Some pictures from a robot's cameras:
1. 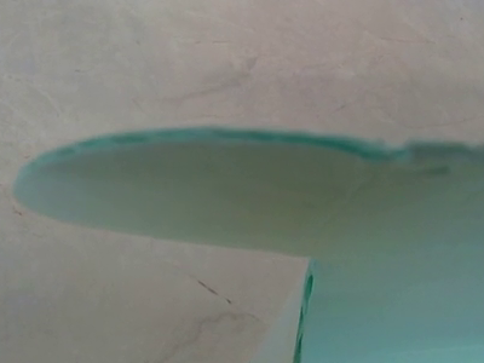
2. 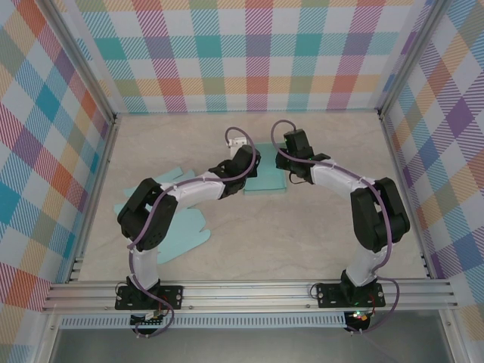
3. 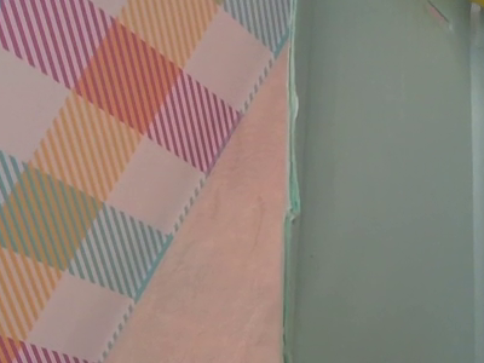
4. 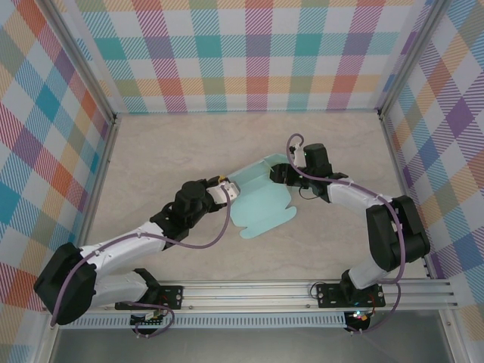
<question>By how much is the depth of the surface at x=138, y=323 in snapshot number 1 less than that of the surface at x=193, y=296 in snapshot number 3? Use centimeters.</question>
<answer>26 cm</answer>
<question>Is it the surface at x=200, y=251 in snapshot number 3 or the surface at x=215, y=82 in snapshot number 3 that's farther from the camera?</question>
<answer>The surface at x=215, y=82 in snapshot number 3</answer>
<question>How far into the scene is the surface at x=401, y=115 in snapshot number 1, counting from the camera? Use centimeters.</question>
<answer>27 cm</answer>
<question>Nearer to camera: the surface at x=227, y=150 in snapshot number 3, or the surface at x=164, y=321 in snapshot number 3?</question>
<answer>The surface at x=164, y=321 in snapshot number 3</answer>
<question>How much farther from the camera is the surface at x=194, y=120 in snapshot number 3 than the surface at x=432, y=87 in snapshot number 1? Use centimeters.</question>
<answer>30 cm</answer>
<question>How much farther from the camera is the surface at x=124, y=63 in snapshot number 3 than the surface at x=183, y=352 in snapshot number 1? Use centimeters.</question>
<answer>34 cm</answer>
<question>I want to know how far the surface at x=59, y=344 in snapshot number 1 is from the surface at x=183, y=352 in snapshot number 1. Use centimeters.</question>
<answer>5 cm</answer>
